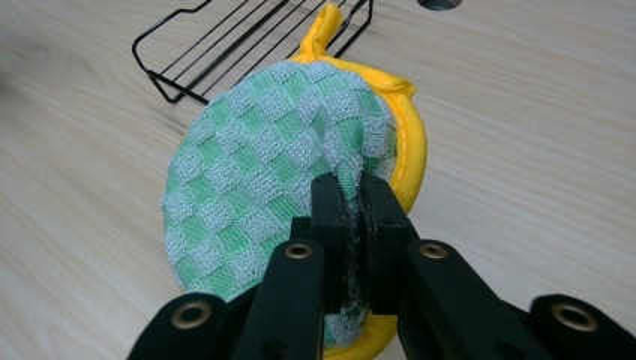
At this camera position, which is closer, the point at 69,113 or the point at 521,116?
the point at 521,116

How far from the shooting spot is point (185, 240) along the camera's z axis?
13.7cm

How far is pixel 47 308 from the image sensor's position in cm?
23.3

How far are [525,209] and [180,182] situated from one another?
22.7cm

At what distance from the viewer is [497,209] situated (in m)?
0.232

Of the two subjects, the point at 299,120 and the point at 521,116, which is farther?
the point at 521,116

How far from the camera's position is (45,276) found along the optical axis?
244 millimetres

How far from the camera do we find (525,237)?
0.221 metres

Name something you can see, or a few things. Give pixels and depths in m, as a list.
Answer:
- round green-and-yellow pot holder (276, 186): 0.120 m

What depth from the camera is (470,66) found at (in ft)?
0.990

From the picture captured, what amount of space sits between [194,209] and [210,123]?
4.0 cm

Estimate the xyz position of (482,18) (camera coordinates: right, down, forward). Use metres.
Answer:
(0.169, -0.165, 0.333)

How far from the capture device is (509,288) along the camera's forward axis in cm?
20.7

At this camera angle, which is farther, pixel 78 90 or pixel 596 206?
pixel 78 90

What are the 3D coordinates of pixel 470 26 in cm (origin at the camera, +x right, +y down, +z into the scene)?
(15.5, -15.6, 32.9)

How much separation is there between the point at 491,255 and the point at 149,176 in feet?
0.895

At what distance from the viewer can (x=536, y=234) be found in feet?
0.726

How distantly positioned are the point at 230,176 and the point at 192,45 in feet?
0.929
